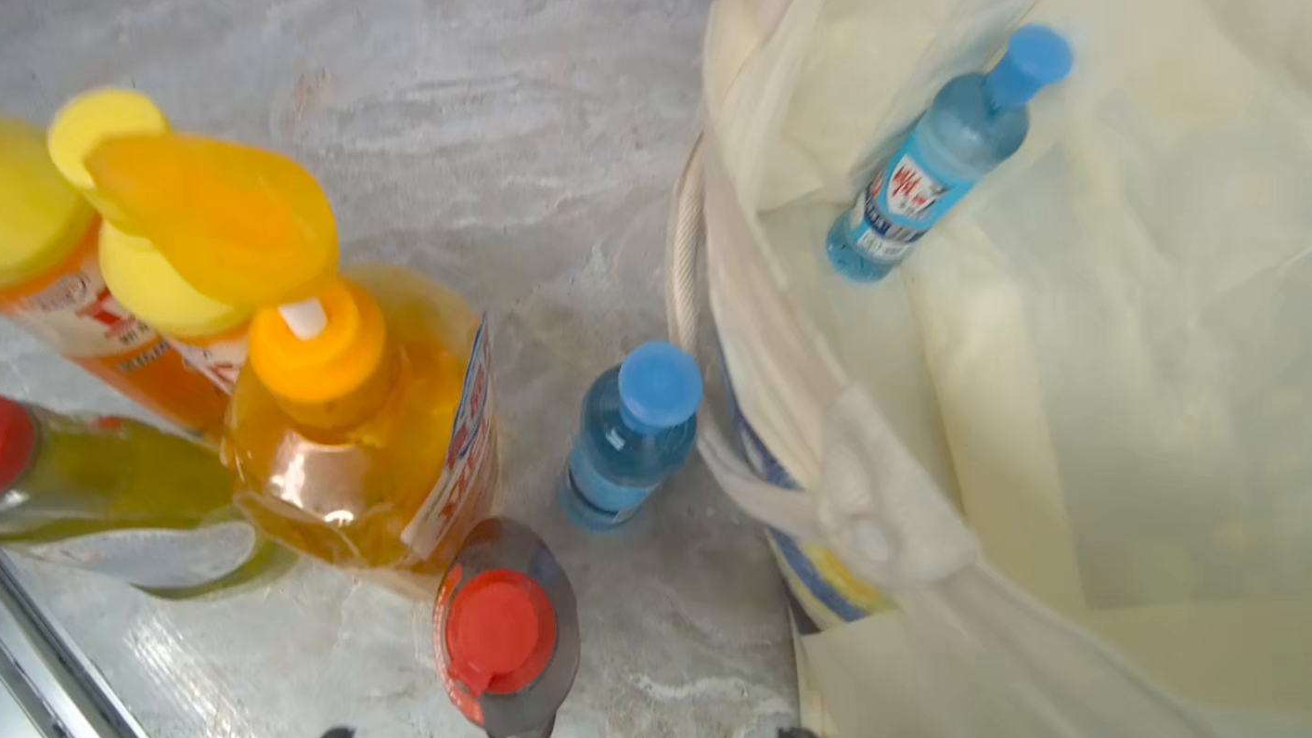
Looking at the picture, what's the actual width of the small blue bottle (inches)? Leave out the unit. Answer: 1.9
which is nearer, the small blue bottle or the red cap Answer: red cap
